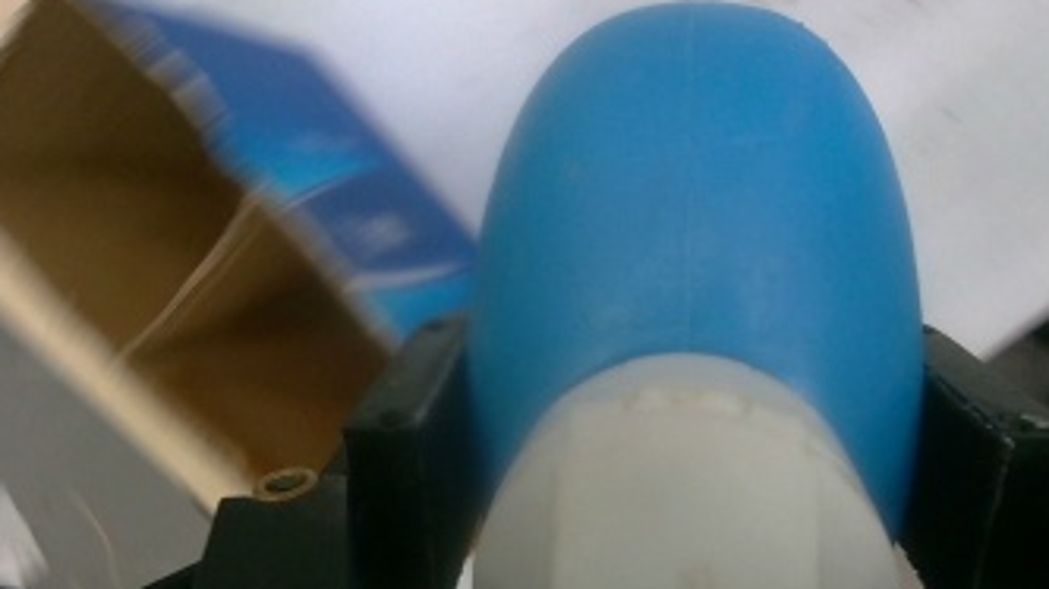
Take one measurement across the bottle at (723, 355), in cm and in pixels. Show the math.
True size ≈ 5.5 cm
Endpoints: (470, 355), (918, 355)
Size in pixels = 918 - 470 = 448 px
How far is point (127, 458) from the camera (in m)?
1.232
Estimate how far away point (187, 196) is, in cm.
34.8
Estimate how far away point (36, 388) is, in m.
1.218
